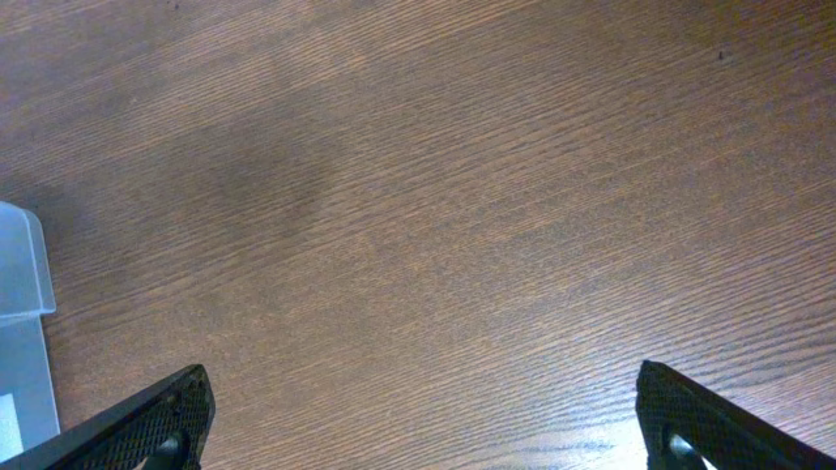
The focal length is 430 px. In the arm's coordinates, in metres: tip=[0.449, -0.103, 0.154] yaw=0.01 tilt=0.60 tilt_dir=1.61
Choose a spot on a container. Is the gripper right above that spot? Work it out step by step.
Container: pixel (20, 325)
Spot straight below the gripper: (420, 338)
Gap right in the image ≈ -0.246 m
Gap up in the image ≈ 0.005 m
Image right, in the arm's axes = (cos(yaw), sin(yaw)) = (cos(0.01), sin(0.01)) = (1.000, 0.010)
Image up, in the arm's axes = (-sin(yaw), cos(yaw)) = (-0.010, 1.000)
Move = gap right × image right + gap up × image up = -0.246 × (1.000, 0.010) + 0.005 × (-0.010, 1.000) = (-0.246, 0.003) m
New position = tip + move = (0.449, -0.103) + (-0.246, 0.003) = (0.203, -0.100) m
Distance to move = √((-0.246)² + 0.003²) = 0.246 m
Lined up (within 0.02 m)? 0.246 ≥ 0.02, so no
